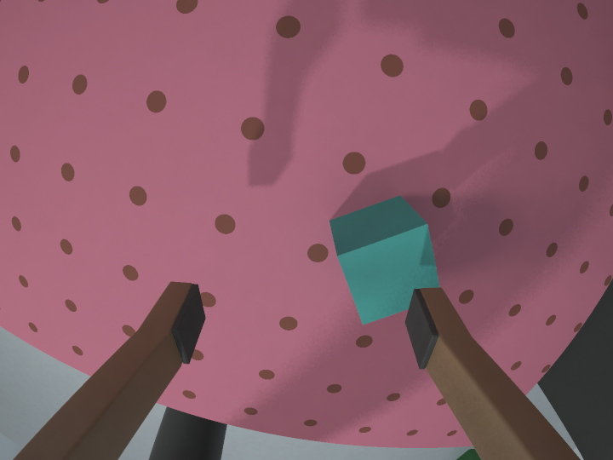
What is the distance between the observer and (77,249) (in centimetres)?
17.0

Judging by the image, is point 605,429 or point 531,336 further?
point 605,429

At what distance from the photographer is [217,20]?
0.124m

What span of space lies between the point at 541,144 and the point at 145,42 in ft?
0.741

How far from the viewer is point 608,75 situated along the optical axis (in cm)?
12.7

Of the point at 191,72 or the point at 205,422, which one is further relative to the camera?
the point at 205,422

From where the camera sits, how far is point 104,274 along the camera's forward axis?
17.8 centimetres

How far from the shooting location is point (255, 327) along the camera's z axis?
0.635ft

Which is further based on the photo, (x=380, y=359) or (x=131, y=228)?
(x=380, y=359)

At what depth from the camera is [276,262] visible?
0.175 meters

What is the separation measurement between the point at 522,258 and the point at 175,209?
0.218 metres

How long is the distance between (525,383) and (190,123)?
0.355m

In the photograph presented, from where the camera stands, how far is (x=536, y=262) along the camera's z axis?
0.180 m

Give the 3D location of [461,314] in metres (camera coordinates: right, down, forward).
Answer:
(0.105, 0.058, 0.194)

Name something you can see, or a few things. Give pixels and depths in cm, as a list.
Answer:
- block (384, 256): 13.0 cm

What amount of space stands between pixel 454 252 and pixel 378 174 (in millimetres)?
69

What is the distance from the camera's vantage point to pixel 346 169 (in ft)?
0.510

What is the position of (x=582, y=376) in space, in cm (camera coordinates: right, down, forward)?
(47.2, 25.1, 35.5)
